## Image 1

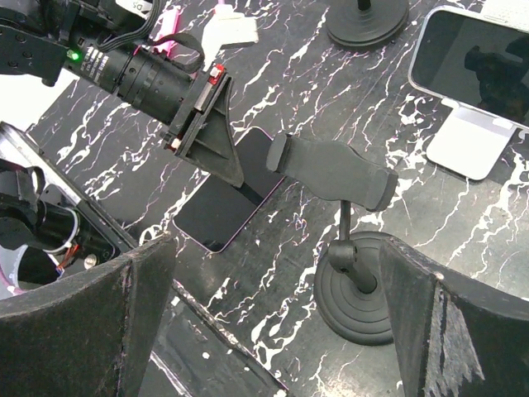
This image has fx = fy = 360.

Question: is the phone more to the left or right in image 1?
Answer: right

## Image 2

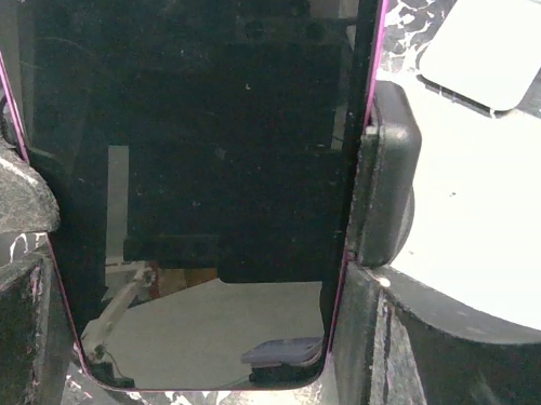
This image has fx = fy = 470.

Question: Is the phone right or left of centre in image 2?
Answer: left

